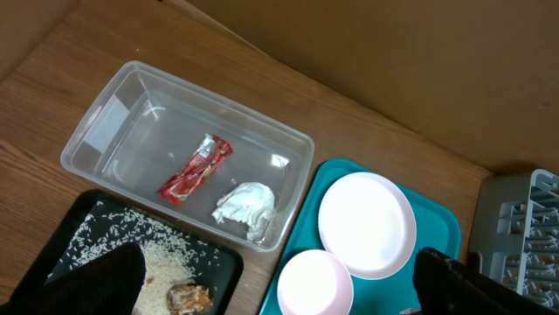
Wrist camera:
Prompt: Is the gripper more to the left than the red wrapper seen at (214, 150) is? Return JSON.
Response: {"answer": false}

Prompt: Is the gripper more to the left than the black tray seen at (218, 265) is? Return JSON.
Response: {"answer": false}

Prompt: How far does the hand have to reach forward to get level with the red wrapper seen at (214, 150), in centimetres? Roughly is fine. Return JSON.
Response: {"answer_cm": 37}

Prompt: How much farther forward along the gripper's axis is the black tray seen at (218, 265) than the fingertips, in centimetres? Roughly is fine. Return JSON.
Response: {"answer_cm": 27}

